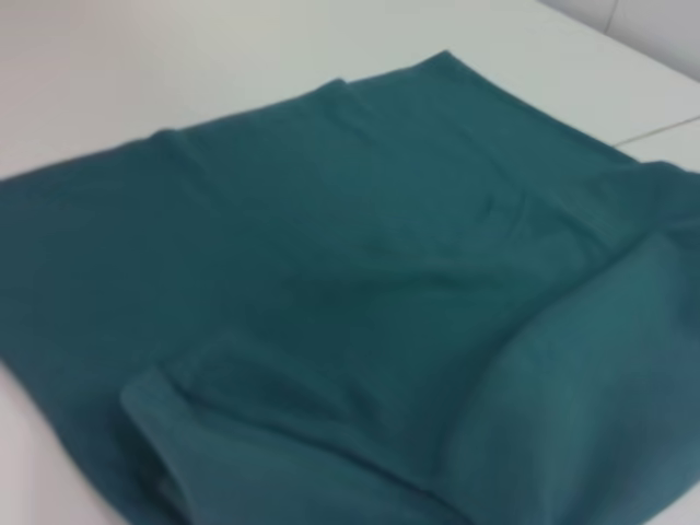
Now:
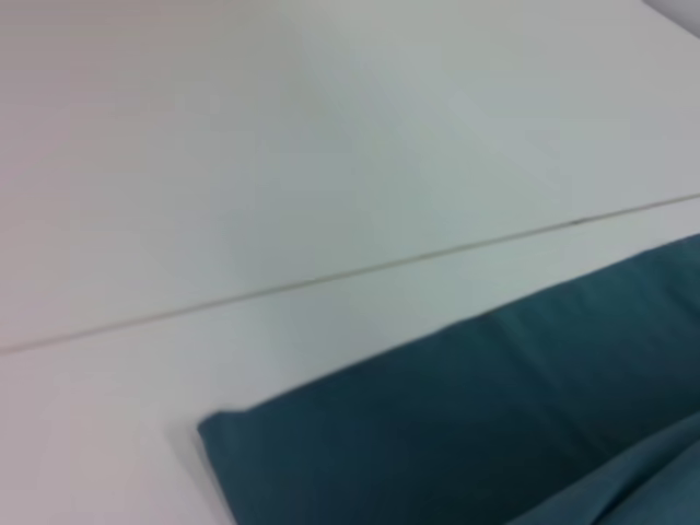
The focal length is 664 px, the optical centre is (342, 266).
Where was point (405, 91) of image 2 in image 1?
[270, 90]
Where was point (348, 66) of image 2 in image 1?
[211, 72]
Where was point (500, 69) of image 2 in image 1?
[367, 60]
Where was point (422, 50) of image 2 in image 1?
[289, 50]
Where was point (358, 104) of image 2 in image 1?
[221, 107]
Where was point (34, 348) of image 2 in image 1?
out of view
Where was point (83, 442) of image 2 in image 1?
out of view
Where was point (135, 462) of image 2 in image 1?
out of view
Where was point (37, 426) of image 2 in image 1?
out of view
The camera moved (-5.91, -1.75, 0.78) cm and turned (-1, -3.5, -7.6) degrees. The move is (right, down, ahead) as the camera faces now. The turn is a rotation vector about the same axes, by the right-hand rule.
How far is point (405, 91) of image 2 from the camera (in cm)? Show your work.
In image 1: (270, 90)
Lens distortion: small
With the camera's turn undone = (270, 90) rotated by (1, 3.5, 7.6) degrees = (335, 73)
Shift in x = 335 - 405 = -70 px
Pixels from centre = 335 - 342 = -7 px
Depth = (focal length × move right - pixels from centre × move ahead) / shift = (664 × (-5.91) - (-7) × 0.78) / (-70) = (-3924.24 - (-5.46)) / (-70) = -3918.78 / (-70) = 56.0 cm
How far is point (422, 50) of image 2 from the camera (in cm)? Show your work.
In image 1: (289, 50)
Lens distortion: small
With the camera's turn undone = (289, 50) rotated by (1, 3.5, 7.6) degrees = (359, 35)
Shift in x = 359 - 422 = -63 px
Pixels from centre = 359 - 342 = 17 px
Depth = (focal length × move right - pixels from centre × move ahead) / shift = (664 × (-5.91) - 17 × 0.78) / (-63) = (-3924.24 - 13.26) / (-63) = -3937.5 / (-63) = 62.5 cm
